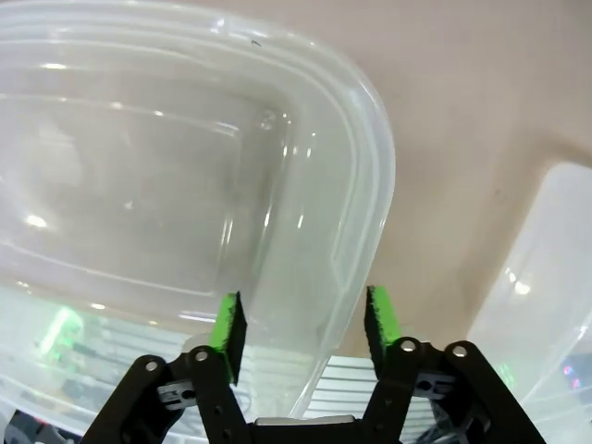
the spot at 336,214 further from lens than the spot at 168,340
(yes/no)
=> no
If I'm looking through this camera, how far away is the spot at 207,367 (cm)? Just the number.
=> 10.0
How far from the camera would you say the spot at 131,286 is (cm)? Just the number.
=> 21.0
